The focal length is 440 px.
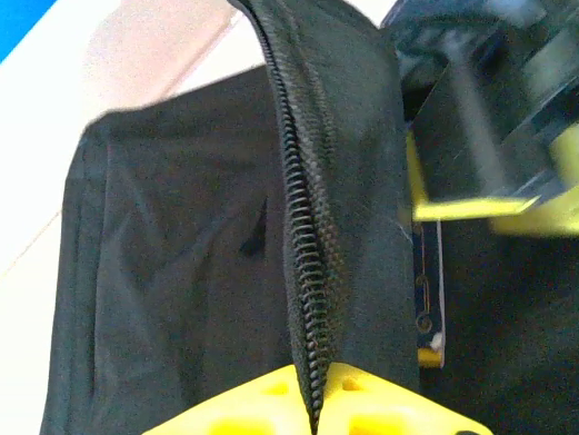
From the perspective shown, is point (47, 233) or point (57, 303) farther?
point (47, 233)

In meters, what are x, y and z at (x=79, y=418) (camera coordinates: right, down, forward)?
(-0.136, 0.131, 0.286)

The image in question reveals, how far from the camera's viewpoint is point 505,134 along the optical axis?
143 millimetres

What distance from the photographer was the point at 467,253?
0.799 ft

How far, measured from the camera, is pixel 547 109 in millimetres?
134

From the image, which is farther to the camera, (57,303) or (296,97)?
(57,303)

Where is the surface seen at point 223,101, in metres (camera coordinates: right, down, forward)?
(-0.047, -0.083, 0.316)

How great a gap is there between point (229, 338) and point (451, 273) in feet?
0.445

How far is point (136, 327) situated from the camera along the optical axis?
0.278 meters

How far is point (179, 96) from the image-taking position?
0.326m

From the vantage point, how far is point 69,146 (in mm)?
513

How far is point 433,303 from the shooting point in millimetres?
243

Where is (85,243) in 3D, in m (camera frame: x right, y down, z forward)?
(-0.145, 0.018, 0.315)

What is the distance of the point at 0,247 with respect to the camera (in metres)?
0.533

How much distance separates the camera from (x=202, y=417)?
7.0 centimetres

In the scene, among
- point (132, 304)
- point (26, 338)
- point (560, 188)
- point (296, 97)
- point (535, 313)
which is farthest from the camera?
point (26, 338)

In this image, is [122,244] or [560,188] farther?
[122,244]

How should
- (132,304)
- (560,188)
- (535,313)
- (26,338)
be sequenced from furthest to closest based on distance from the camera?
(26,338), (132,304), (535,313), (560,188)

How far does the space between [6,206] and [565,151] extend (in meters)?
0.555

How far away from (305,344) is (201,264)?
0.211 meters

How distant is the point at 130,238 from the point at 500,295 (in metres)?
0.233

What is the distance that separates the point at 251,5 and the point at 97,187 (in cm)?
25.7

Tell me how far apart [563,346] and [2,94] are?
51.8 centimetres
